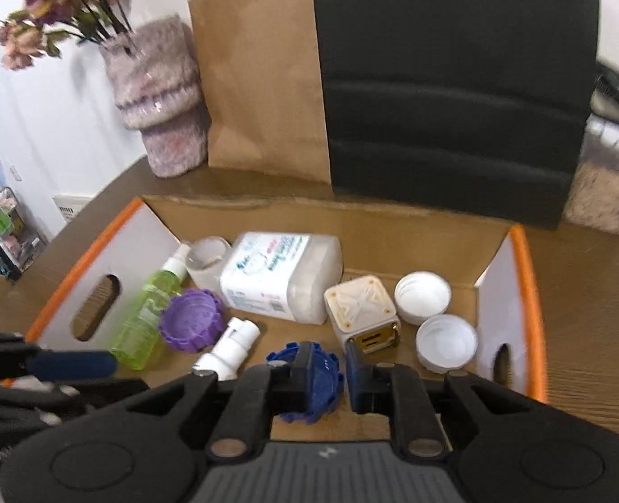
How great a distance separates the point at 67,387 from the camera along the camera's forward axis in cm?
10.9

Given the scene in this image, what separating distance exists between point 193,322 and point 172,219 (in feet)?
0.393

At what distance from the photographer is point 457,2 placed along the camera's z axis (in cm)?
19.5

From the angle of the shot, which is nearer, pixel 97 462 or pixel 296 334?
pixel 97 462

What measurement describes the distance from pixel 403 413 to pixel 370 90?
0.290m

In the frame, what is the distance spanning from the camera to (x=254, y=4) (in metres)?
0.305

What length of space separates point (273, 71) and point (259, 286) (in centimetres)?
25.8

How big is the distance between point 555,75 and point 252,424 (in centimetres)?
31.0

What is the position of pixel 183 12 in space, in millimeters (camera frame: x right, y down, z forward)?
(-193, -358, 382)

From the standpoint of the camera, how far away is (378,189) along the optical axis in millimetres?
351

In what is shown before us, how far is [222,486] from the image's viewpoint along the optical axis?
0.043m

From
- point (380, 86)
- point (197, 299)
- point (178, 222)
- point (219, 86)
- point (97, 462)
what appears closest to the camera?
point (97, 462)

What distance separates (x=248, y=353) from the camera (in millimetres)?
237

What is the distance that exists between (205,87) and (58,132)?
65.9 cm

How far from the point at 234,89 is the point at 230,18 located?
9.7cm

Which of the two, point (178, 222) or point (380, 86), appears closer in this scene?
point (380, 86)

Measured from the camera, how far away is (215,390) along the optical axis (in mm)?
83

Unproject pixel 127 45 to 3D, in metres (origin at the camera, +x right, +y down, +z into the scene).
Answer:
(-0.239, -0.269, 0.327)

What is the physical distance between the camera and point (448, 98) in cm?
25.7

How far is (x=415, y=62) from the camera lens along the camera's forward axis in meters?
0.249

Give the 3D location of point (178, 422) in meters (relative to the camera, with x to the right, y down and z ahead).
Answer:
(-0.028, 0.036, 0.061)

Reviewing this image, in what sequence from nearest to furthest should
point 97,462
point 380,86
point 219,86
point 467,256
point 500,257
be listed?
point 97,462 < point 500,257 < point 467,256 < point 380,86 < point 219,86

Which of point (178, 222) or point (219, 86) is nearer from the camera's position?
point (178, 222)
